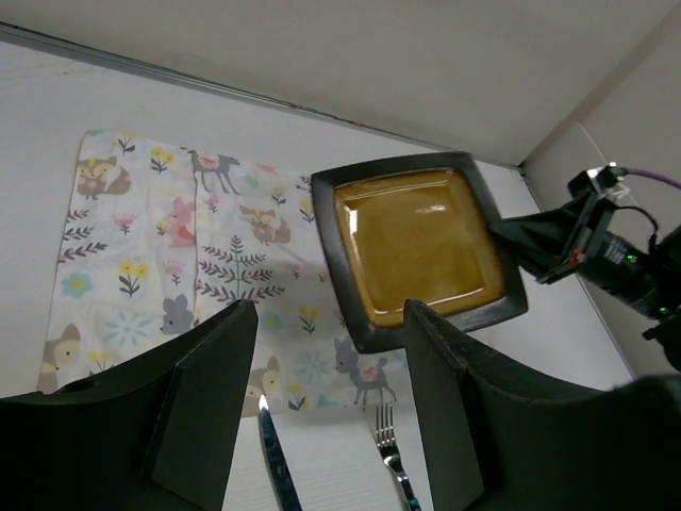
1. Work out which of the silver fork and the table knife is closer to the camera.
the table knife
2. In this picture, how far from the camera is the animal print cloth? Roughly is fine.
about 46 cm
